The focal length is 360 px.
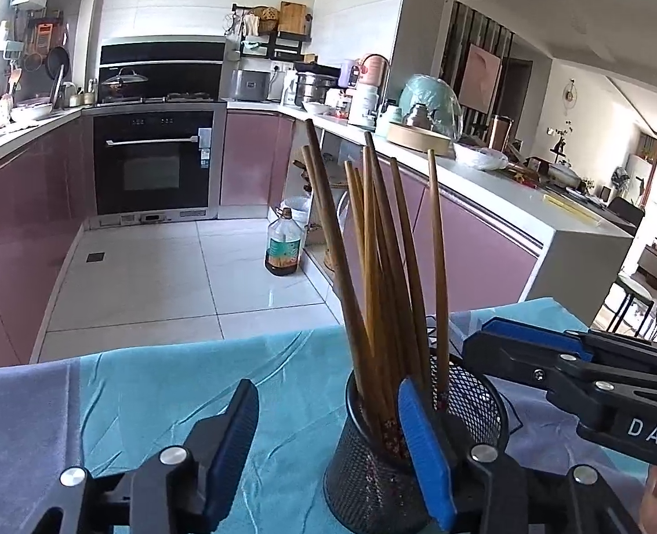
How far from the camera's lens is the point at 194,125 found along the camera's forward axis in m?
1.999

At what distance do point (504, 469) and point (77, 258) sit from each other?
7.215 feet

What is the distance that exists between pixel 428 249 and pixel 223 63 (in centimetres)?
219.9

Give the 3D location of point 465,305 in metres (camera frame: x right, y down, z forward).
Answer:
(0.364, 0.097, 0.893)

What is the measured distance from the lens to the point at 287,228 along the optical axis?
71.60 inches

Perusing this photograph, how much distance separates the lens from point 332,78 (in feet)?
6.142

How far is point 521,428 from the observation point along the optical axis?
26.8 centimetres

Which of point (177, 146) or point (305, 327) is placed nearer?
point (305, 327)

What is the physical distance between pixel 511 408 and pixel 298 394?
20.2cm

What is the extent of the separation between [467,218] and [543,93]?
432.9 cm

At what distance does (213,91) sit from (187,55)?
357 millimetres

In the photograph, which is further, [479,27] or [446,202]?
[479,27]

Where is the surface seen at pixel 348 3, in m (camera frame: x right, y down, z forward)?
(0.128, -1.738, 1.868)

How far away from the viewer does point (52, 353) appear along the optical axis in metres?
1.088

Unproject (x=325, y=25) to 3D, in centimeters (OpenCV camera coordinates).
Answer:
(-2.4, -177.0, 217.7)

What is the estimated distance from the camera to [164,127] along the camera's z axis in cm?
192.5

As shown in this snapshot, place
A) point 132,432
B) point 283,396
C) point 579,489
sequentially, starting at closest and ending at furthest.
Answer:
point 579,489 < point 132,432 < point 283,396

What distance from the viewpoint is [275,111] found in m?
2.148

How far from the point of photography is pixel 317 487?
0.668ft

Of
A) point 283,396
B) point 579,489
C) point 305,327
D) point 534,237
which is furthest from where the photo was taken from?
point 305,327

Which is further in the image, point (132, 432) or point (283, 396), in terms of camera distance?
point (283, 396)

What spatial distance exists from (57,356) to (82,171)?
1.282m

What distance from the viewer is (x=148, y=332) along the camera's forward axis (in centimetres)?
132.4
